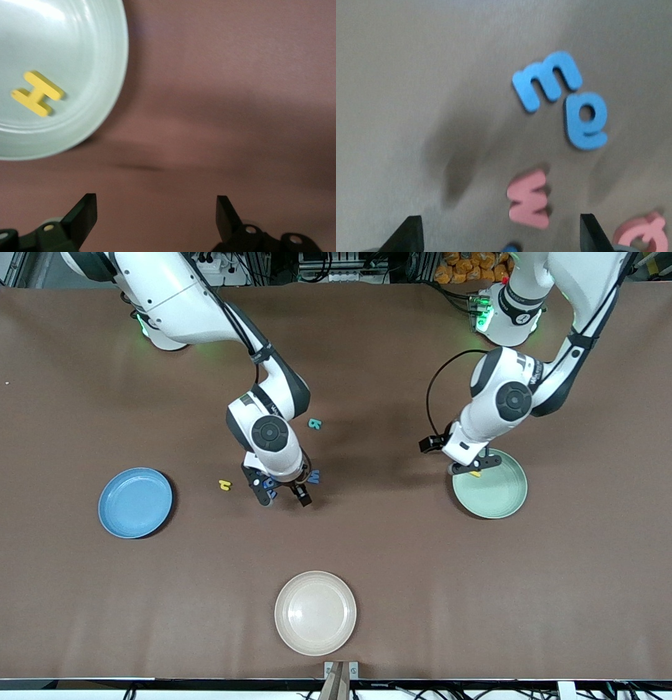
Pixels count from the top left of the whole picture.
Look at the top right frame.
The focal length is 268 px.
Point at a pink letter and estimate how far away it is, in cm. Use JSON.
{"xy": [530, 197], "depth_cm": 16.7}
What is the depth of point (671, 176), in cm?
17.3
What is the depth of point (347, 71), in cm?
16.0
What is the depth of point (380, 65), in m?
0.160
